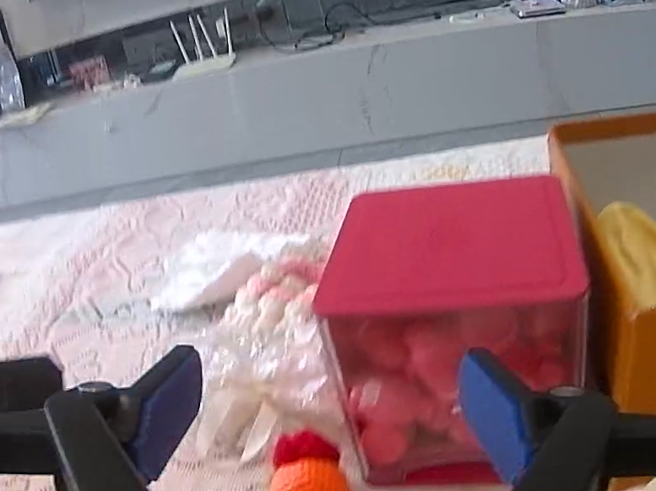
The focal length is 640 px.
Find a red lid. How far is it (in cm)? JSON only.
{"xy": [476, 243], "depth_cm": 28.3}
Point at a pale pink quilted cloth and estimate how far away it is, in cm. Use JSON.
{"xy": [73, 277], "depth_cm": 59.0}
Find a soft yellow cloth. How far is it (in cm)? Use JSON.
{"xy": [645, 250], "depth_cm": 32.0}
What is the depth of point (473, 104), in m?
1.770
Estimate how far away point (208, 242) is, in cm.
54.9
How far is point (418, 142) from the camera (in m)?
1.809
